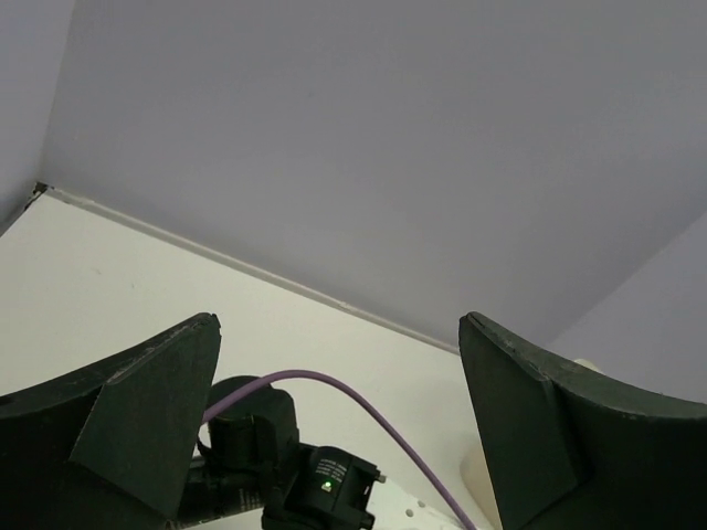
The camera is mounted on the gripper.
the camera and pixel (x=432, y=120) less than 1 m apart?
yes
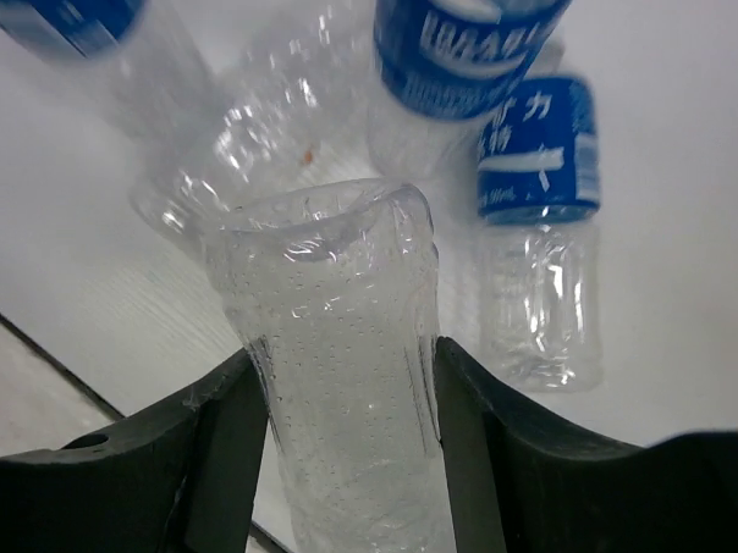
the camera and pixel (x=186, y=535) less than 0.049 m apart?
no
